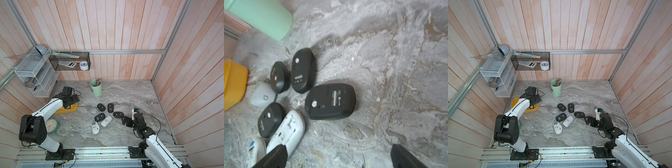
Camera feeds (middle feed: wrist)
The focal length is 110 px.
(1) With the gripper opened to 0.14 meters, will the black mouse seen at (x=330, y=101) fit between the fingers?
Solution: Yes
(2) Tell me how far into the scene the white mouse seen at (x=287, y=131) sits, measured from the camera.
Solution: The depth is 22.7 centimeters.
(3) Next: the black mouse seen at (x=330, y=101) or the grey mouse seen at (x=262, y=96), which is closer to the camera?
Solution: That's the black mouse.
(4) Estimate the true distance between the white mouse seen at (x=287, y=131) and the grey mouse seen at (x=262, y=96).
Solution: I get 13.7 centimeters.
